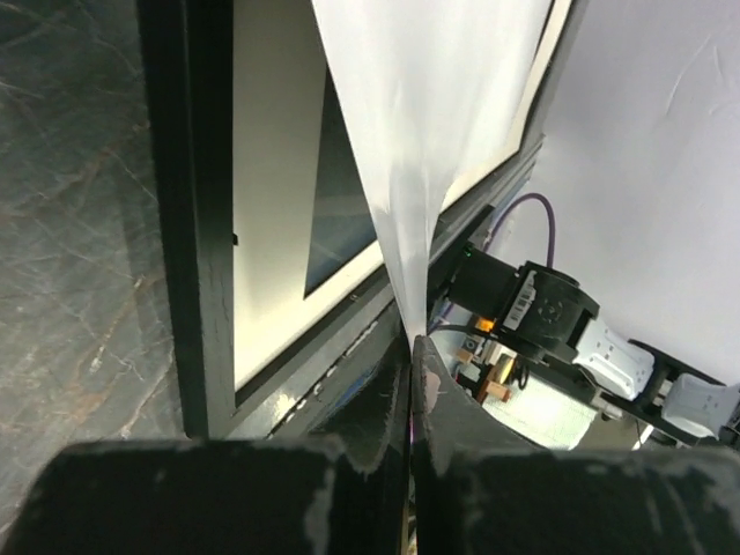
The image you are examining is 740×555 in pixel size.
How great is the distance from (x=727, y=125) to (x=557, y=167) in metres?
0.217

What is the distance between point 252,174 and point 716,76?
612 mm

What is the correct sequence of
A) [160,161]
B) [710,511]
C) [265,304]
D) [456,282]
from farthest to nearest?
[456,282], [265,304], [160,161], [710,511]

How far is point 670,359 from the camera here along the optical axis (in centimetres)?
58.6

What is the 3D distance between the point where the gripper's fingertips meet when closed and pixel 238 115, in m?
0.089

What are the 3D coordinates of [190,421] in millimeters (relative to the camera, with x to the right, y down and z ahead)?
(-76, 61, 219)

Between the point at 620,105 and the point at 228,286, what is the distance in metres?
0.620

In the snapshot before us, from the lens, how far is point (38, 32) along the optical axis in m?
0.106

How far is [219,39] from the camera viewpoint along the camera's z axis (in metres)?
0.132

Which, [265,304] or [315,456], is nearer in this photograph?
[315,456]

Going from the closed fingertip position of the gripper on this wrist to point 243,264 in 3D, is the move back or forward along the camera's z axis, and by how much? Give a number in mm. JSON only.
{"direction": "forward", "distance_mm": 54}

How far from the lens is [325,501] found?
1.26 inches

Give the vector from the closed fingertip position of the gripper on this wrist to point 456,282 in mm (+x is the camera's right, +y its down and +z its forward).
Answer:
(76, -14, 358)

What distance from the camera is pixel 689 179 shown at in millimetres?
622

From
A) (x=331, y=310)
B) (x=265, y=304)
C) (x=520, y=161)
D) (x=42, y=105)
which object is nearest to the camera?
(x=42, y=105)

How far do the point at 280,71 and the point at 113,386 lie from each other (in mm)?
119

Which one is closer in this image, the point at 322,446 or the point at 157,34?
the point at 322,446

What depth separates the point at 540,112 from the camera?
0.578 m

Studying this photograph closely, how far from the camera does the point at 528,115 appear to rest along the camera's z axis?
0.553 meters

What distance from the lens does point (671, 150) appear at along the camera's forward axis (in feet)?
2.019

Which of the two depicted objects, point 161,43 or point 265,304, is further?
point 265,304

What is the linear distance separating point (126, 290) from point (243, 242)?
0.161 feet

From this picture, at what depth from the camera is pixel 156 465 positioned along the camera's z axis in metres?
0.034

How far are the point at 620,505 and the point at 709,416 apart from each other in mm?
576

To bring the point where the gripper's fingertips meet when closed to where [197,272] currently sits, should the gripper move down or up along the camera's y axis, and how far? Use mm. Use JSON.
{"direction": "up", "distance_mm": 21}

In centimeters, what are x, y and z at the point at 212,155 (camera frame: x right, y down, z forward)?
(-4.5, -3.5, 14.8)

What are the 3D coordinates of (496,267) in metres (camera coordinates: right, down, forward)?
(0.129, -0.010, 0.498)
